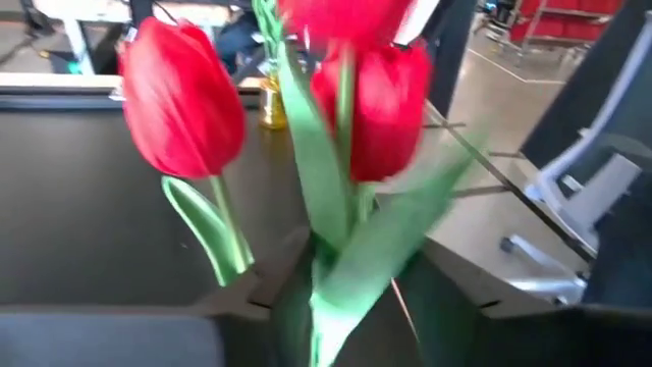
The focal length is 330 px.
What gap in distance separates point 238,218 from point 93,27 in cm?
172.8

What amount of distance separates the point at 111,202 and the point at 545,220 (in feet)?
6.991

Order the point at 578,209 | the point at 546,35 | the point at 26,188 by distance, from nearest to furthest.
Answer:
1. the point at 26,188
2. the point at 578,209
3. the point at 546,35

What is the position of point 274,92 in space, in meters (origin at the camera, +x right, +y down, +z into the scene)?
(-0.110, -0.192, 0.674)

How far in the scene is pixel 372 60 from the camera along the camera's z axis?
95mm

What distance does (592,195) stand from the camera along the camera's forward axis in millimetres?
1047

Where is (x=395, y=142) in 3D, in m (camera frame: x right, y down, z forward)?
(0.021, -0.014, 0.102)

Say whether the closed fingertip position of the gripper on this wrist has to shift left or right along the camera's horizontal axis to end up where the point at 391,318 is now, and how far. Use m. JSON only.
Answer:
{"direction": "right", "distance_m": 0.067}

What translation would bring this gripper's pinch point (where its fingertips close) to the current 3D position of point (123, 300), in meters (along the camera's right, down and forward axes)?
(-0.245, 0.111, 0.265)

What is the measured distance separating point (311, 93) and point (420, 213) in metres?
0.046

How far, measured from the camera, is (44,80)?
783mm

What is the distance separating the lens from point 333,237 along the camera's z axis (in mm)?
103

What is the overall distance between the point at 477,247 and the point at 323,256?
1.761 m

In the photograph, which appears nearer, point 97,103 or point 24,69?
point 97,103

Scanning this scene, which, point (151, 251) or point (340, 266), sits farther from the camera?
point (151, 251)

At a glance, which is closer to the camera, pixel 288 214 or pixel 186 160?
pixel 186 160

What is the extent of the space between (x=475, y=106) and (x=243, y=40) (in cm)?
225.3

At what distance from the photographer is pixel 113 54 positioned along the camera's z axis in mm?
1966

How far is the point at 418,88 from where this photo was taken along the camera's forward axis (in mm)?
97

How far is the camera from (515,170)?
7.702ft

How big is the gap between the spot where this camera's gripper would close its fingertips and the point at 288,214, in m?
0.417

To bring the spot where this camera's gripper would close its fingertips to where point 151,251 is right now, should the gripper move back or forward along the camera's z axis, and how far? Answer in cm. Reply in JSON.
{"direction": "forward", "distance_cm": 32.4}

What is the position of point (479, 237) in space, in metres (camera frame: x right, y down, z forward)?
(0.796, 0.265, 1.733)

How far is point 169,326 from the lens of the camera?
3.4cm

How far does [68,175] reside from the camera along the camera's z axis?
1.738ft

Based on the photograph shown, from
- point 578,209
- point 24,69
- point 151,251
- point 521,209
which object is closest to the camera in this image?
point 151,251

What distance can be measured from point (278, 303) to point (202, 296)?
376 millimetres
